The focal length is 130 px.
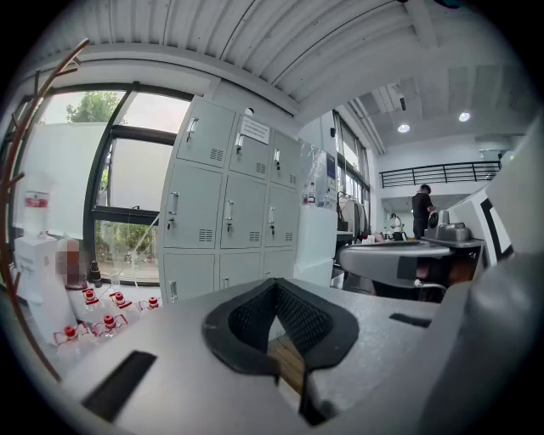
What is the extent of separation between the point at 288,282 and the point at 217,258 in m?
0.67

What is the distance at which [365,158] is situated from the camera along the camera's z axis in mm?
4800

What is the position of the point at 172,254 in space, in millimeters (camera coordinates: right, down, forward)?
(-497, 189, 525)

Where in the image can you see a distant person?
(422, 205)

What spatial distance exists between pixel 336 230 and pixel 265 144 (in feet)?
3.50

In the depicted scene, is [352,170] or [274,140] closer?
[274,140]

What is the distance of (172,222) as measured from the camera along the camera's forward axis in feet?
1.75

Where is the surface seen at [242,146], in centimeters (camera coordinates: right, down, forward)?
(-19.1, -44.1, 74.3)

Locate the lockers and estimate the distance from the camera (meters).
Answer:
(228,208), 0.700 meters

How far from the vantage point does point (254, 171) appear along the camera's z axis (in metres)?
0.80

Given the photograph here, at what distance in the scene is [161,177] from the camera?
92.8 cm

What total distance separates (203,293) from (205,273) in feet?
0.40

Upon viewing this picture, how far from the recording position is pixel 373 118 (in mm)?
3374

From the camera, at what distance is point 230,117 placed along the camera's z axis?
2.252 ft

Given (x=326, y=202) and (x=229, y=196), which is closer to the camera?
(x=229, y=196)

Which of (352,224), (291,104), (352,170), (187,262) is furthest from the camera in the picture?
(352,170)

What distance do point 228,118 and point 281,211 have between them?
72.5cm

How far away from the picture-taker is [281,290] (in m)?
0.09

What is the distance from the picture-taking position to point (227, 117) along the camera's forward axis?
674 millimetres
